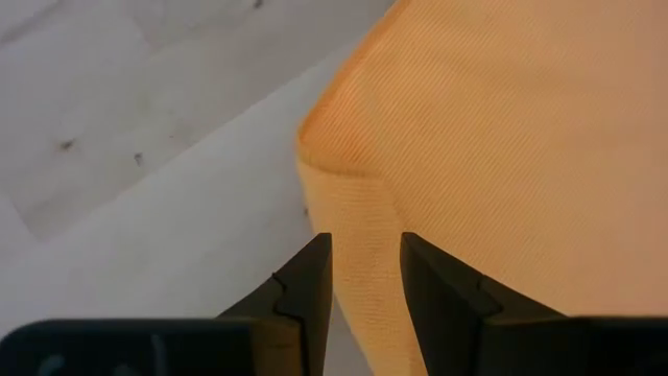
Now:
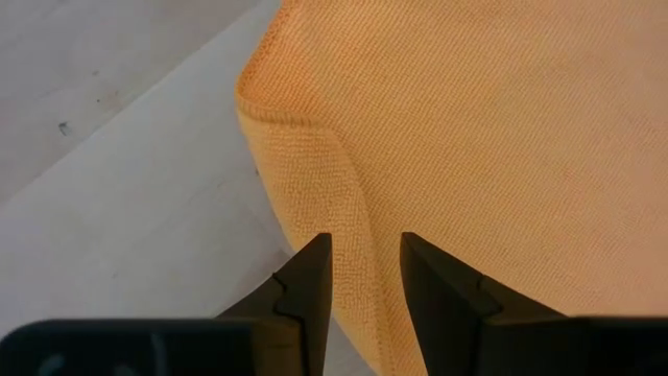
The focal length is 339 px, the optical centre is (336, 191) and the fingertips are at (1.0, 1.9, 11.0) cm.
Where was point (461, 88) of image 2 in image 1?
[505, 147]
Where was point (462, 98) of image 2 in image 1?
[506, 158]
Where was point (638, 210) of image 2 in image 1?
out of view
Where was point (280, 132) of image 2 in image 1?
[331, 175]
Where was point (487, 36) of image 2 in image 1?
[535, 103]
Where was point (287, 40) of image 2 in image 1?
[346, 96]
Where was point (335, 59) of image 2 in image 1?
[388, 116]
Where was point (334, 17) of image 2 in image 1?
[391, 77]
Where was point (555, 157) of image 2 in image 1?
[586, 208]
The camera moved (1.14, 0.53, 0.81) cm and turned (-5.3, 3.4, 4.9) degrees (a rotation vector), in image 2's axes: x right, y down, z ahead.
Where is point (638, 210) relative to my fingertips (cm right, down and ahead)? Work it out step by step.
Match in image 1: out of view, so can't triangulate
Depth by eye: about 15.8 cm
Right of the camera: about 14.3 cm
Down from the camera: about 0.9 cm
From the fingertips = (right, down, depth) - fingertips = (14.3, 0.9, 15.8) - (1.0, 1.9, 11.0) = (13.3, -1.0, 4.8) cm
Between the fingers? no
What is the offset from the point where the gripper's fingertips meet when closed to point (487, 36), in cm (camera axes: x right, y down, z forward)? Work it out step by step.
Match in image 1: (535, 103)
Lens distortion: small
With the camera's turn undone = (535, 103) rotated by (5.3, -3.4, -4.9) degrees = (505, 56)
Disparity in y = 56 - 36 = 20 px
Pixels from centre = 56 - 191 = -135 px
Depth = (focal length * move down - pixels from centre * move ahead) / disparity = (339 * 0.53 - (-135) * 0.81) / 20 = (179.67 - (-109.35)) / 20 = 289.02 / 20 = 14.5 cm
Right of the camera = (x - centre x) * depth / focal length = (487 - 336) * 14.5 / 339 = 6.5 cm
Down from the camera = (y - centre y) * depth / focal length = (36 - 191) * 14.5 / 339 = -6.6 cm
From the fingertips = (right, down, depth) - fingertips = (6.5, -6.6, 14.5) - (1.0, 1.9, 11.0) = (5.5, -8.5, 3.5) cm
Between the fingers? no
